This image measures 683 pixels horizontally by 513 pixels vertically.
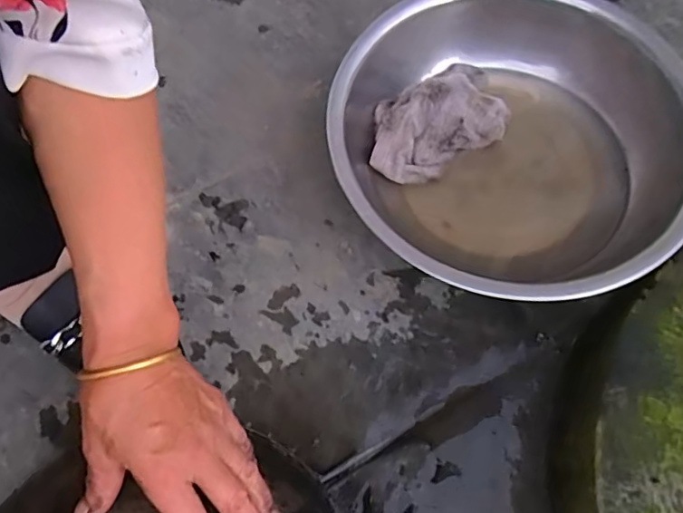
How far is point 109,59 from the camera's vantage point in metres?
0.27

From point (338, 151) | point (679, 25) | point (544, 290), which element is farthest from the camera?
point (679, 25)

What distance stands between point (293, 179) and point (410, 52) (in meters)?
0.19

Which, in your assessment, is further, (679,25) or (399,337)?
(679,25)

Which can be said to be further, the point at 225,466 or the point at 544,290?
the point at 544,290

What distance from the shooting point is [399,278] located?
511 mm

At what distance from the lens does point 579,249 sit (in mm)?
494

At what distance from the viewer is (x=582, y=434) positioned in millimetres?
401

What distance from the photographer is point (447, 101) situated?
19.81 inches

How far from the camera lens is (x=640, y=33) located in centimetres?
48.3

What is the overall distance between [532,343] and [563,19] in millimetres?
312

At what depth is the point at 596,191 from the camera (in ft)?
1.69

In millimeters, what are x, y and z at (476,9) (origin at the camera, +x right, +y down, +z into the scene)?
(132, -241, 532)

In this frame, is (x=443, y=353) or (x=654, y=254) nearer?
(x=654, y=254)

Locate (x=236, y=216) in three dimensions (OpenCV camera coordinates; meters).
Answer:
(-0.104, -0.040, 0.540)

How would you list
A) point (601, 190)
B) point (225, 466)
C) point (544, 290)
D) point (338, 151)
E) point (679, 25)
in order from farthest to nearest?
point (679, 25)
point (601, 190)
point (338, 151)
point (544, 290)
point (225, 466)

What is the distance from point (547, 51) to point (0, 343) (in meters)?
0.59

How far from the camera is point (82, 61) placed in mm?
262

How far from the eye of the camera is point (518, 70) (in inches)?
22.33

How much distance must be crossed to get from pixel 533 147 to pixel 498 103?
0.206ft

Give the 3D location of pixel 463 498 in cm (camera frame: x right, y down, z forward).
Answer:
(9.8, 19.4, 43.6)

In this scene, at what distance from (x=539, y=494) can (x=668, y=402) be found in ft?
0.42

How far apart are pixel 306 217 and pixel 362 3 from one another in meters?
0.29
